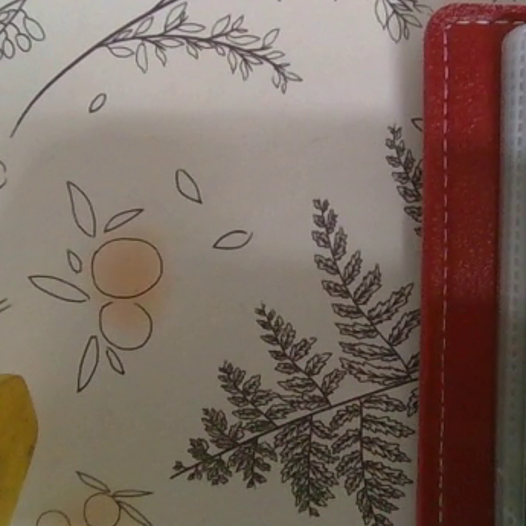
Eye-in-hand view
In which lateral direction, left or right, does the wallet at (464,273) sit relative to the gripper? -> right
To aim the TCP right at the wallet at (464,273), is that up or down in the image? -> up
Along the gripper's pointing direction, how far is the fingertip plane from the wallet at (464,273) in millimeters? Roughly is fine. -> 12
